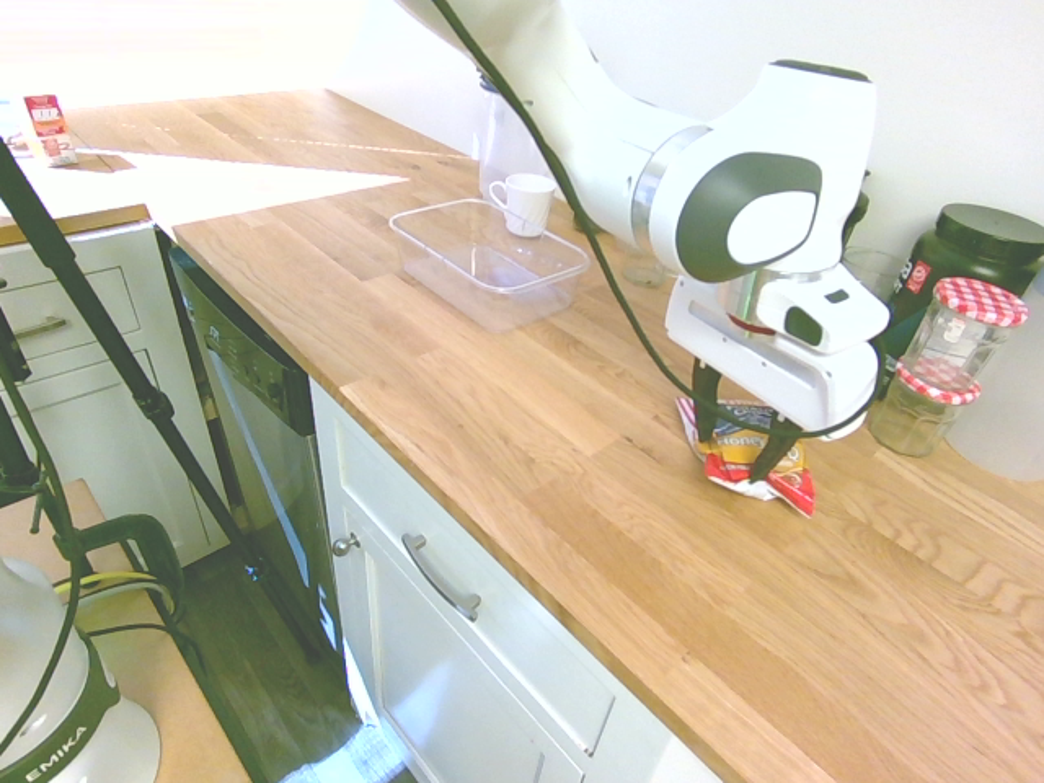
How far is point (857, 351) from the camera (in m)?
0.461
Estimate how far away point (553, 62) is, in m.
0.397
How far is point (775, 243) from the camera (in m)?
0.402
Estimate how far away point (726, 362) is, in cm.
55.8
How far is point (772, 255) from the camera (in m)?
0.406
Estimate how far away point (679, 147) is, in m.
0.396
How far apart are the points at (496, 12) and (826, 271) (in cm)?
31.0
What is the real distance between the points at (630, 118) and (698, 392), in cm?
27.5
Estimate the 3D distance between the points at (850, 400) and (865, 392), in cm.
1.6
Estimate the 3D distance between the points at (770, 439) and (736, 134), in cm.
27.2
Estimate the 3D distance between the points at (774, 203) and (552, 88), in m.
0.158
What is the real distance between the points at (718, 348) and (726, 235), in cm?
19.4
